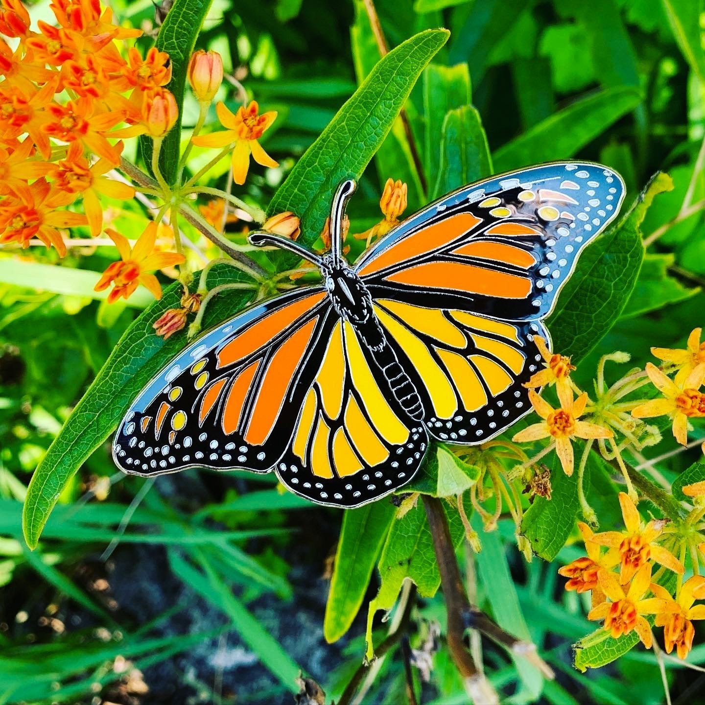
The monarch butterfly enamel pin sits 0.118 m from the camera.
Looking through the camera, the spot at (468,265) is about 0.116 m away.
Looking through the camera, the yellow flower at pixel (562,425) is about 0.107 m away.
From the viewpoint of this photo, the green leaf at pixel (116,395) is 0.114 m away.
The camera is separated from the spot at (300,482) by 0.120 m.
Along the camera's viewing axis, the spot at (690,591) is 0.105 m out.
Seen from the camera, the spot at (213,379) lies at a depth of 0.115 m.
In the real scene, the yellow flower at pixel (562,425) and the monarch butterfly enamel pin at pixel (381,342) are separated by 0.024 m, point to point.
